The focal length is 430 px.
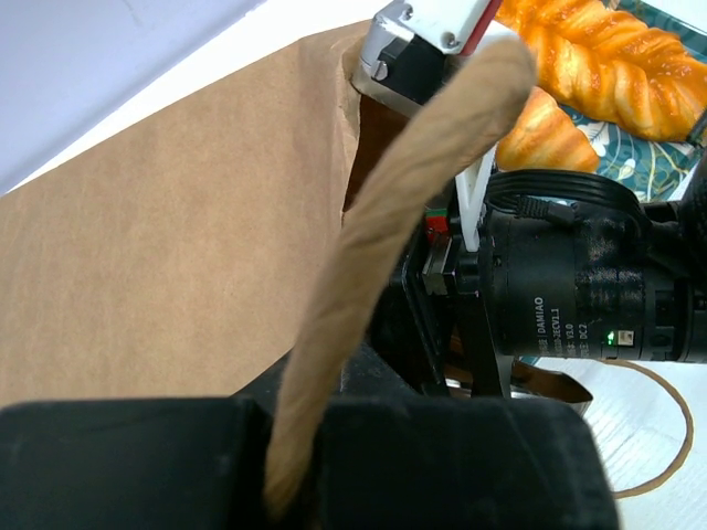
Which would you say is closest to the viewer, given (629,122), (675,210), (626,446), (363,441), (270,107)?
(363,441)

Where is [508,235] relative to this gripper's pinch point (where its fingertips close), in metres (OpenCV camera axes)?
(0.059, -0.029, 0.002)

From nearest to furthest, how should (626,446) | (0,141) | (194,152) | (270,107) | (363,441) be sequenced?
(363,441)
(270,107)
(194,152)
(626,446)
(0,141)

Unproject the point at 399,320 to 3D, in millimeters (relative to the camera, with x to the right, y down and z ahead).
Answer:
(13, 16, 136)

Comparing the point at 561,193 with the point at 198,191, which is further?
the point at 198,191

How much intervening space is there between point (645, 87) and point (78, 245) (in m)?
0.427

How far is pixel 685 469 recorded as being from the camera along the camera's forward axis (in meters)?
0.295

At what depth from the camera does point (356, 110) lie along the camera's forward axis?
152 millimetres

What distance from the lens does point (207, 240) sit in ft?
0.669

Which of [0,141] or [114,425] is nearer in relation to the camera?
[114,425]

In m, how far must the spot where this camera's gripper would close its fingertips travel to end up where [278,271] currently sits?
0.040

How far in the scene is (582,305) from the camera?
5.53 inches

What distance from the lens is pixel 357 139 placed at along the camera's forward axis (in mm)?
150

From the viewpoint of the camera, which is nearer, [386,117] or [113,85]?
[386,117]

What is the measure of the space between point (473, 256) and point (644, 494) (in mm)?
275

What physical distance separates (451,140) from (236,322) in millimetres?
145

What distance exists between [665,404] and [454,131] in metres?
0.347

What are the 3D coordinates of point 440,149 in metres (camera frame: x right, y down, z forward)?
(0.011, -0.016, 0.058)

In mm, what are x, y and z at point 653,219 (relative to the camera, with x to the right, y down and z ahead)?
(98, -17, 141)

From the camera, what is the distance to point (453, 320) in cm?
15.5

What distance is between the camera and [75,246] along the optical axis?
0.248m

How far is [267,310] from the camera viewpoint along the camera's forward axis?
174 millimetres

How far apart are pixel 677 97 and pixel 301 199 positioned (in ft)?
1.132

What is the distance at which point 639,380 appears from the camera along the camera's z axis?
315mm

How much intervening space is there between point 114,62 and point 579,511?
0.511 m

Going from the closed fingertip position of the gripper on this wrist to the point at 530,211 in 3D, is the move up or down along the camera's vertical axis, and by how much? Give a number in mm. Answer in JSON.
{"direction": "up", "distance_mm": 37}

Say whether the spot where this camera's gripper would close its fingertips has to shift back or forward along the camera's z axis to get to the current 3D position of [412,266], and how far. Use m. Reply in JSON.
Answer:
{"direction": "back", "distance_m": 0.020}
